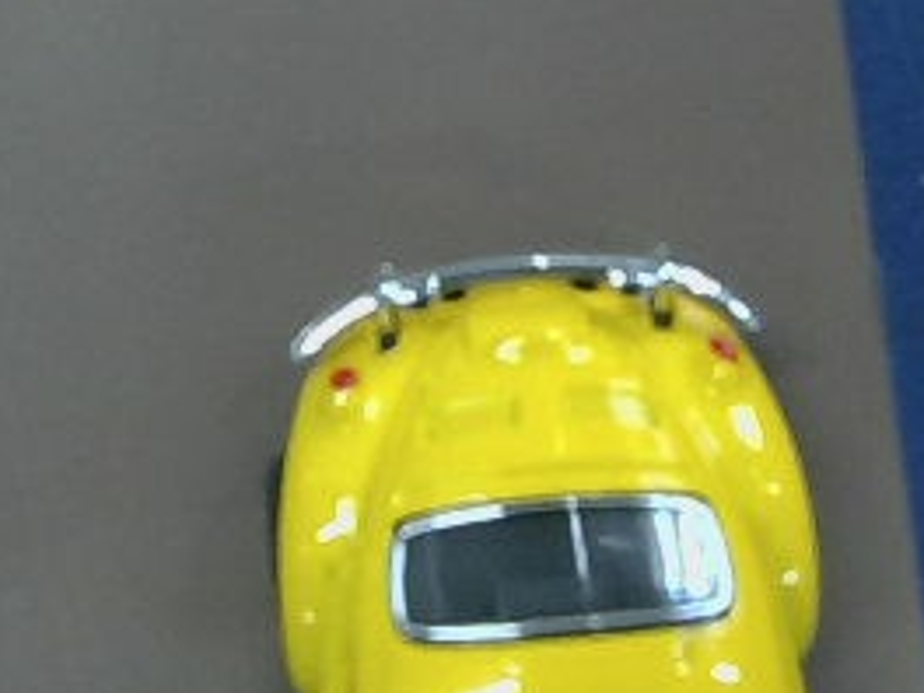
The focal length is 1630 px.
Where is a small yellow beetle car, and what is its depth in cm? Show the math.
Position in the image: (551, 554)
Endpoints: (297, 685), (801, 678)
Size in pixels = sqrt((801 - 297)**2 + (685 - 678)**2) = 504 px
Real size ~ 4.2 cm
Depth = focal length * real size / size in pixels = 1630 * 4.2 / 504 = 13.6 cm
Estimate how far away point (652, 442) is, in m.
0.132
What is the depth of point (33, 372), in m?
0.155
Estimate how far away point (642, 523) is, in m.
0.128
